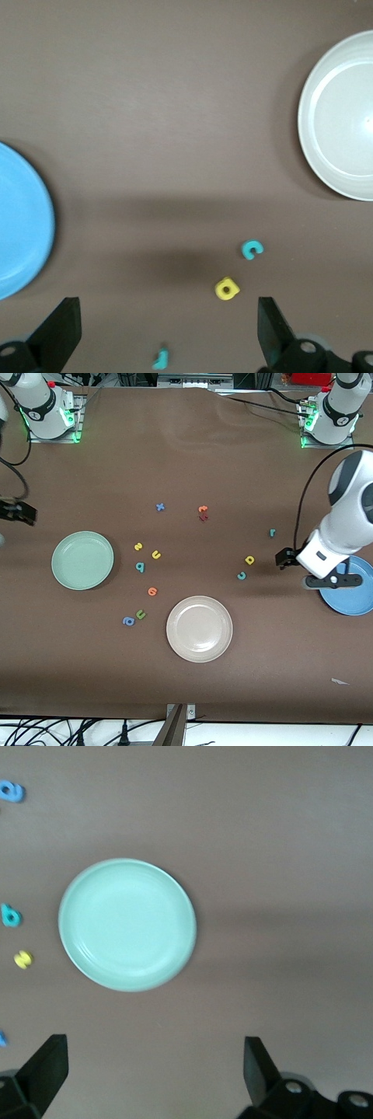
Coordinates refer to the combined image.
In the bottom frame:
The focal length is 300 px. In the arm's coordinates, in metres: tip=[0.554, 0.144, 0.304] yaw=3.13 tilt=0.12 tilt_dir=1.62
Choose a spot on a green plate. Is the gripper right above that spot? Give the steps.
Green plate: pixel (127, 924)
Spot straight below the gripper: (167, 927)
Gap right in the picture ≈ -0.061 m
Gap up in the picture ≈ 0.003 m
Picture right, in the arm's axes = (cos(yaw), sin(yaw)) = (cos(3.13), sin(3.13)) = (-1.000, 0.012)
Picture up, in the arm's axes = (-sin(yaw), cos(yaw)) = (-0.012, -1.000)
Move = gap right · picture right + gap up · picture up = -0.061 · (-1.000, 0.012) + 0.003 · (-0.012, -1.000) = (0.061, -0.004) m
Goal = tip + move = (0.554, 0.144) + (0.061, -0.004) = (0.615, 0.140) m
Length of the move = √(0.061² + (-0.004)²) = 0.061 m
Lined up (within 0.02 m)? 0.061 ≥ 0.02, so no
